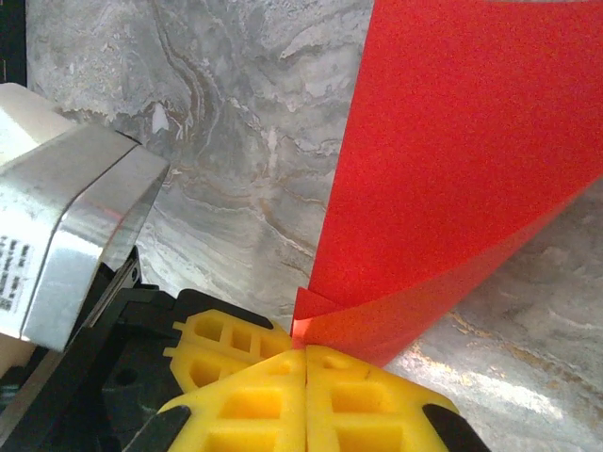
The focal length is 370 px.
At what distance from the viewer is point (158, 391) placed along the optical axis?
105 mm

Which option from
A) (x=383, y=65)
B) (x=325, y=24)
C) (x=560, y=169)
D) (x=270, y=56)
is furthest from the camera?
(x=270, y=56)

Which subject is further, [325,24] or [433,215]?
[325,24]

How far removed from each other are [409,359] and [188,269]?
14.0 centimetres

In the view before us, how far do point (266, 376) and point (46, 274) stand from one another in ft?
0.157

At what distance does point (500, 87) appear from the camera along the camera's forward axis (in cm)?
9.2

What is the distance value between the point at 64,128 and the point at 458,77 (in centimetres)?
10.3

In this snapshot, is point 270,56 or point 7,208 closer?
point 7,208

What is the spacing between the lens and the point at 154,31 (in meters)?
0.220

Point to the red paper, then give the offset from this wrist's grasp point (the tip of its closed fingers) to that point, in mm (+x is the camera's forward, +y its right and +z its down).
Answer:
[462,160], offset (7, 42, -53)

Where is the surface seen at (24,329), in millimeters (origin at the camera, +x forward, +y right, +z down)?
(79, -61, 22)

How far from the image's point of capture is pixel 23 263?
0.070 meters

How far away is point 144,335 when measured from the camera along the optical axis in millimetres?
122

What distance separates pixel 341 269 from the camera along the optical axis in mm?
128

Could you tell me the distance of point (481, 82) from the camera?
94mm

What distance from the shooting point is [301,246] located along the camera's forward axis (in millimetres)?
150

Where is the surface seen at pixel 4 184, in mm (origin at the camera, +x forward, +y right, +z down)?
(66, -54, -8)

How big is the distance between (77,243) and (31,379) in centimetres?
6.0
